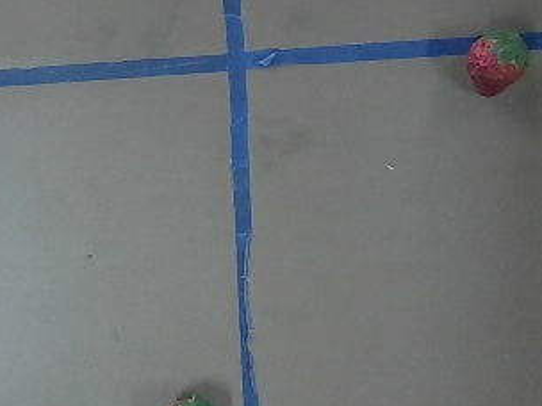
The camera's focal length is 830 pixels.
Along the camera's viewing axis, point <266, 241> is 49.9 centimetres out.
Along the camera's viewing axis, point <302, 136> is 48.9 centimetres out.
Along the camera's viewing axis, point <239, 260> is 50.0 centimetres out.
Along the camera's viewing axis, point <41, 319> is 49.2 centimetres out.
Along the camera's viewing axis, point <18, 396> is 50.0 centimetres out.
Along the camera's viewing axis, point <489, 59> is 46.4 centimetres out.
